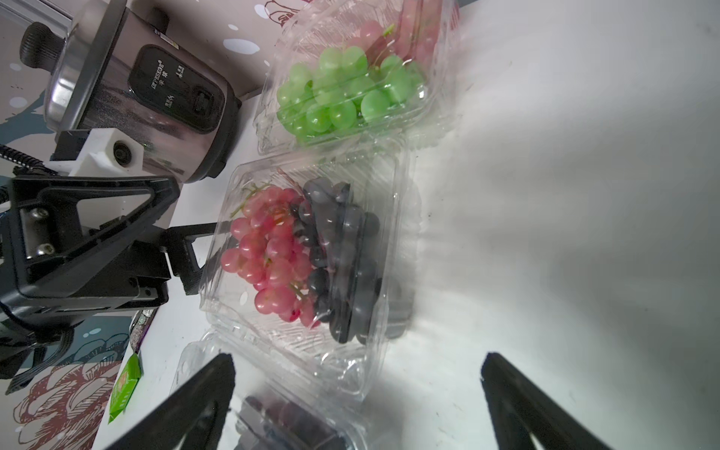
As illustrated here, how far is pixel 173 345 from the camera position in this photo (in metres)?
0.369

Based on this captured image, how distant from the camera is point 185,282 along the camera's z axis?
0.793ft

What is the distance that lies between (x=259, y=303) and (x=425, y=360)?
0.385ft

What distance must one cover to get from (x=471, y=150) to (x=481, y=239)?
0.192 ft

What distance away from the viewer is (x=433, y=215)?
177 mm

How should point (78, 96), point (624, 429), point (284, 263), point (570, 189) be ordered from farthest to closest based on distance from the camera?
point (78, 96), point (284, 263), point (570, 189), point (624, 429)

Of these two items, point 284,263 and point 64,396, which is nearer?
point 284,263

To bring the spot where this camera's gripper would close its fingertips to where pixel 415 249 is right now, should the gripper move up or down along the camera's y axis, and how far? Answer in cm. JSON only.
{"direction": "up", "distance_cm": 3.3}

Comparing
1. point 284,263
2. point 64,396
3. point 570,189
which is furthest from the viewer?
point 64,396

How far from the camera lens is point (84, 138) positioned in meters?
0.206

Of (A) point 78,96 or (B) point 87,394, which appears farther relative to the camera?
(B) point 87,394

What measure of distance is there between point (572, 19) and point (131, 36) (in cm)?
43.7

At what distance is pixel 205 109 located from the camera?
363 mm

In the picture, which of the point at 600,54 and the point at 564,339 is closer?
the point at 564,339

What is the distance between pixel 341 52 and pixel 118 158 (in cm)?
20.9

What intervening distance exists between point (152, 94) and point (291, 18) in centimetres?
19.5

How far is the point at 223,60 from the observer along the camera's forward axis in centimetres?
43.0

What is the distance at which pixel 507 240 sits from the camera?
14.6 centimetres

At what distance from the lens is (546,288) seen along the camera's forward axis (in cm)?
13.0

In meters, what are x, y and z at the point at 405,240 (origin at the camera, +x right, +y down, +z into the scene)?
(0.035, 0.012, 0.185)

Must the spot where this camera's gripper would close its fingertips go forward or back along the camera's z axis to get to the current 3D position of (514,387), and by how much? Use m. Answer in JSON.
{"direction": "back", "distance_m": 0.019}

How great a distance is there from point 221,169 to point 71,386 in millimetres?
507

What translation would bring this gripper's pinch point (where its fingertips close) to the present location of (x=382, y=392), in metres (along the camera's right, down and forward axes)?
(0.016, 0.054, 0.072)

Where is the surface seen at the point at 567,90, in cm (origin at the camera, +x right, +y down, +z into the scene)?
(12.2, -7.2, 14.7)

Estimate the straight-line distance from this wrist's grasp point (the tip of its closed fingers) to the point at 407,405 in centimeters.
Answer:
8.7

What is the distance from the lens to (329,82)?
17.4cm

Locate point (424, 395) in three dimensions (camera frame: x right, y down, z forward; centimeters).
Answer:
(4.0, 9.7, 15.2)
